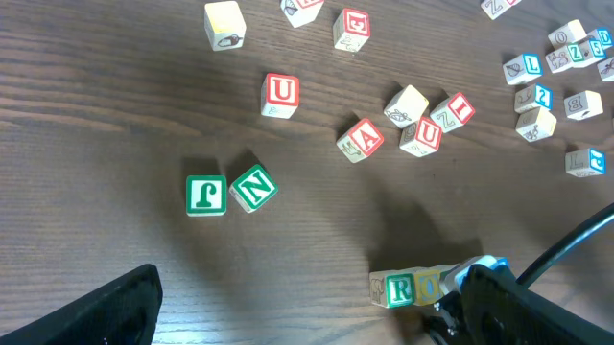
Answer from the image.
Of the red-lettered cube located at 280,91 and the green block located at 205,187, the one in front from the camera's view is the green block.
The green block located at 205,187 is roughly 1.2 inches across.
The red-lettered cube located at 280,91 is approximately 1.3 inches in width.
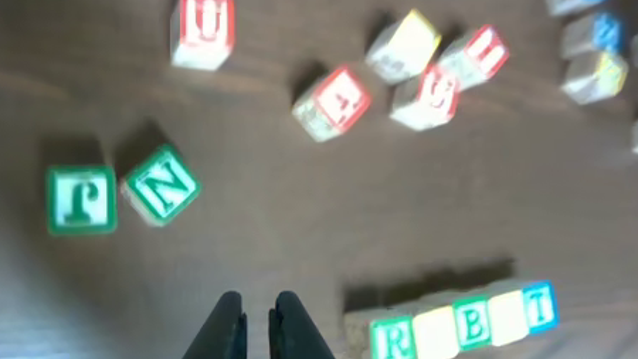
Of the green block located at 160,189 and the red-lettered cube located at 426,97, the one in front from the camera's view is the green block.
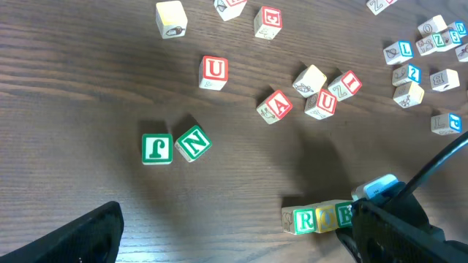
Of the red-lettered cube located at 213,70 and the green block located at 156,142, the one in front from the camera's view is the green block.
